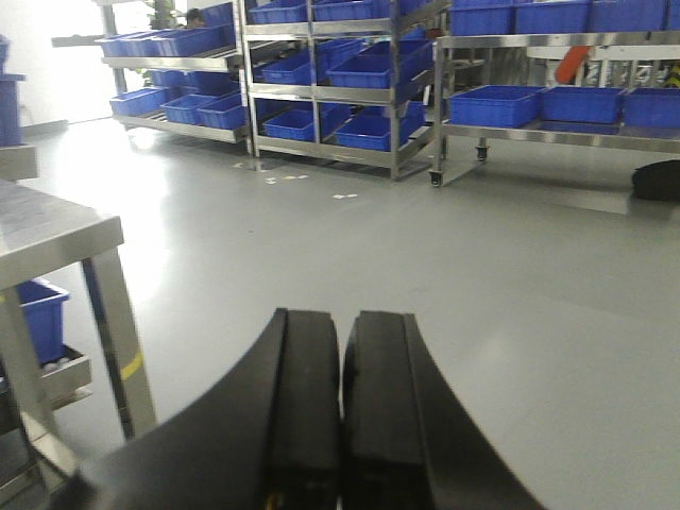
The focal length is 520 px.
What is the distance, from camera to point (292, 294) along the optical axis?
1.989m

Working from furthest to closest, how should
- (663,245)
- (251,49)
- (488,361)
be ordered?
1. (251,49)
2. (663,245)
3. (488,361)

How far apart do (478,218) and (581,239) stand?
0.473 meters

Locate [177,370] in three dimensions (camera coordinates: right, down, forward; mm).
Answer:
(-460, 423, 1607)

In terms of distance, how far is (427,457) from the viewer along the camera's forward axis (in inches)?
2.88

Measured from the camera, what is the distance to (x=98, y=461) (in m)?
0.069

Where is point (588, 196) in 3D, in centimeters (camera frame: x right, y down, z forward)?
(136.1, -18.6, 278.5)

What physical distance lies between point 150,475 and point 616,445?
1.452 meters

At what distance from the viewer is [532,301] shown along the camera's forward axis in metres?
1.856

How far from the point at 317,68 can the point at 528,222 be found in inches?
63.98

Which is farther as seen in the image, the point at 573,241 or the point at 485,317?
the point at 573,241

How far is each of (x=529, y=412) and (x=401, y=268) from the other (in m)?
0.870

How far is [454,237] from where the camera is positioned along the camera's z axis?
94.28 inches

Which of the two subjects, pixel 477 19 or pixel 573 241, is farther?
pixel 477 19

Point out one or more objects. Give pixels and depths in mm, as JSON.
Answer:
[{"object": "steel table", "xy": [43, 227], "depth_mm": 749}, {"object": "blue crate", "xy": [43, 312], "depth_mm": 1200}]

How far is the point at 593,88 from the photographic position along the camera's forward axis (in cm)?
280.4

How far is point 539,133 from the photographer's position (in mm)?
2620

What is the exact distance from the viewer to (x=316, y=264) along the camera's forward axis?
221.5 centimetres
